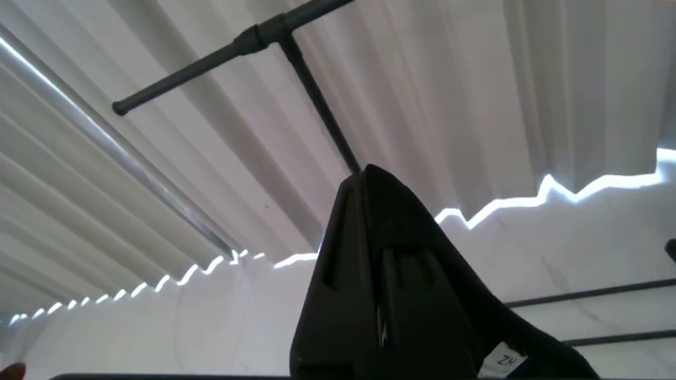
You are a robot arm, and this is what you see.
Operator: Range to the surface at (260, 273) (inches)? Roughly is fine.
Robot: 69 in
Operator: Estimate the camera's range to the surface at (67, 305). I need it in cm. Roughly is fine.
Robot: 231 cm
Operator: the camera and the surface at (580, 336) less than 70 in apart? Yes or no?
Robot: yes
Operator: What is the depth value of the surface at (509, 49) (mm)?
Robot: 996 mm
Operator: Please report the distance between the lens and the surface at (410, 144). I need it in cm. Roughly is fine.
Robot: 127 cm
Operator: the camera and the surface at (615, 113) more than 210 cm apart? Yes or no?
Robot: no
